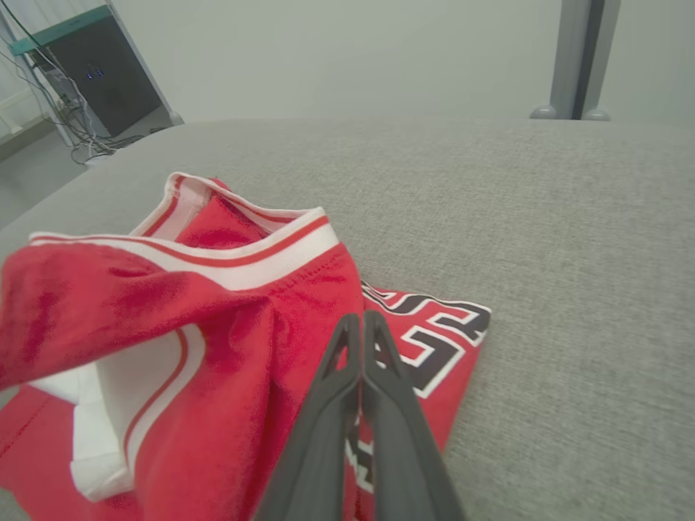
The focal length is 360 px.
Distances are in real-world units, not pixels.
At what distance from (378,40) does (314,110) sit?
219 mm

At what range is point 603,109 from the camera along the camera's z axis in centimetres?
52.5

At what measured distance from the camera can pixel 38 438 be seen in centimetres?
16.6

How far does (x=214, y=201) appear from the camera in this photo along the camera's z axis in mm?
199

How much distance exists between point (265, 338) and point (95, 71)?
188.9cm

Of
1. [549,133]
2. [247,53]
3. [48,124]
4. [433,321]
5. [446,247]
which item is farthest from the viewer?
[48,124]

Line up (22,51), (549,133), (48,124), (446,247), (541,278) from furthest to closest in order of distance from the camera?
(48,124) > (22,51) > (549,133) > (446,247) > (541,278)

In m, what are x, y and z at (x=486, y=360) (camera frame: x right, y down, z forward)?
(0.056, 0.040, 0.140)

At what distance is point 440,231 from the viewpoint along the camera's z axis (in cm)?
20.4

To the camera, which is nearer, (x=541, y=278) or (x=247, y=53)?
(x=541, y=278)

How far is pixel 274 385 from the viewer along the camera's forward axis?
0.112 meters

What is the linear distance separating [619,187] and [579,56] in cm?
43.8

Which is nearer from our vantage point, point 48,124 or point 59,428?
point 59,428

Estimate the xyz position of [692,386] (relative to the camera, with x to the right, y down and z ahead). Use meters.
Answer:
(0.120, 0.043, 0.115)

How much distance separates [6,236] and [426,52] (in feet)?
2.103

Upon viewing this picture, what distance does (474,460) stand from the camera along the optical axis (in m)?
0.116

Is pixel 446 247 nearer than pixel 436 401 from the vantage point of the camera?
No

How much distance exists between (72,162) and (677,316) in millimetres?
2358

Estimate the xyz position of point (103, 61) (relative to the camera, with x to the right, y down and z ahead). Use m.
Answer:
(-1.014, -0.826, 1.521)

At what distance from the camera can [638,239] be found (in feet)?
0.550

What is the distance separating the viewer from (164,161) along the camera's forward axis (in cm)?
42.8

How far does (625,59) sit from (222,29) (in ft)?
2.451

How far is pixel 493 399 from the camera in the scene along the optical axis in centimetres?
12.9
